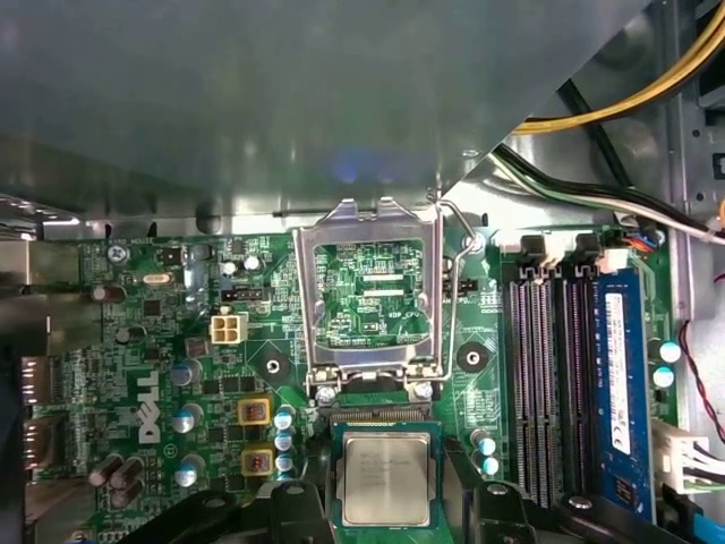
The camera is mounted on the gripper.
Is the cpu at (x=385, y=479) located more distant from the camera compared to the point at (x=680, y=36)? No
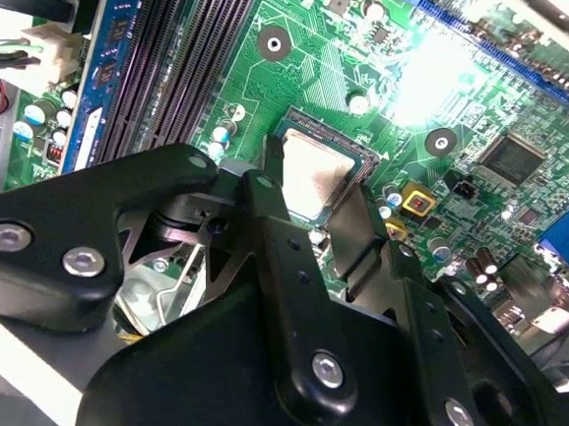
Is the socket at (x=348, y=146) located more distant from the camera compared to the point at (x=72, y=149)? Yes
